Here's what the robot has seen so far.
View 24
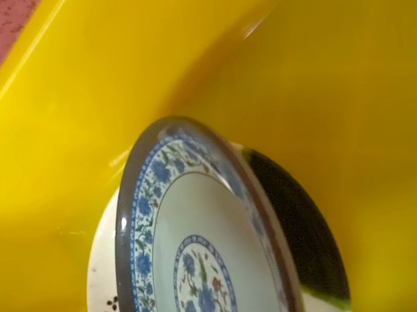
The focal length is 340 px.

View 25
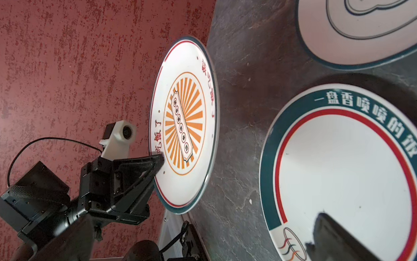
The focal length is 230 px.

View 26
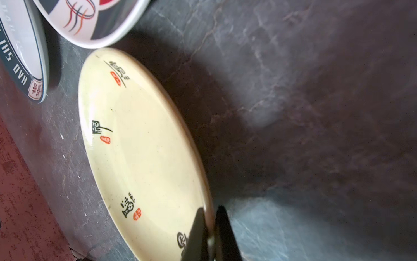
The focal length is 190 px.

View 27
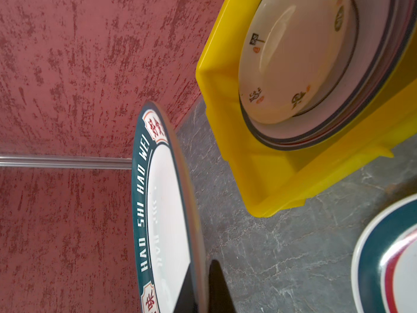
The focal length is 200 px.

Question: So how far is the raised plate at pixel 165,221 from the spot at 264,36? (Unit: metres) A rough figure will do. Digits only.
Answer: 0.25

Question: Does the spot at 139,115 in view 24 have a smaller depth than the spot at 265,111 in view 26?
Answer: No.

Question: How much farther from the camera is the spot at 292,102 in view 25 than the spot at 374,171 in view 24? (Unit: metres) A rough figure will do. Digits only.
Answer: 0.11

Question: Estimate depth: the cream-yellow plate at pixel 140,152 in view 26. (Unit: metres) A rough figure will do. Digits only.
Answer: 0.14

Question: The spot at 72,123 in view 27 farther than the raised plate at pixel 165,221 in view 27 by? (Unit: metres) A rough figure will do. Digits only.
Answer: 0.39

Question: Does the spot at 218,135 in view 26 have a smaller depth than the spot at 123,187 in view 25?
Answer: Yes.

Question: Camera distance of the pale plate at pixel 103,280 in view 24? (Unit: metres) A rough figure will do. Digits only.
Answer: 0.18

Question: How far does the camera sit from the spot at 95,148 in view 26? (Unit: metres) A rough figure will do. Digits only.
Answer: 0.16

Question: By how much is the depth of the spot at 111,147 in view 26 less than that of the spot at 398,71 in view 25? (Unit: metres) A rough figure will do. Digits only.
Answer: 0.03

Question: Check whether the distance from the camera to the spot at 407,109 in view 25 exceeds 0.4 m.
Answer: No.

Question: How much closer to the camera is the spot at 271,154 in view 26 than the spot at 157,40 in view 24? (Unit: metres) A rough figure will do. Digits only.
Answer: 0.08

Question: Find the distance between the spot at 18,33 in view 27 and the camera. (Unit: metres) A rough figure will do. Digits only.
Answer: 0.32

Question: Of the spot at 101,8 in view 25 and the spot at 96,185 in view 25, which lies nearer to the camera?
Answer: spot at 96,185 in view 25

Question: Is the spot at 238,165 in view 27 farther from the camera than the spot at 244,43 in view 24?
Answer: Yes.

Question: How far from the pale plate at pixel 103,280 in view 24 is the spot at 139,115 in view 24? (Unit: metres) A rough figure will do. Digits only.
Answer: 0.09

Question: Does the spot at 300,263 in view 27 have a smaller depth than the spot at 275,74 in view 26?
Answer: No.

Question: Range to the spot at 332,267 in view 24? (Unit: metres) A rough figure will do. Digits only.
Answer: 0.13

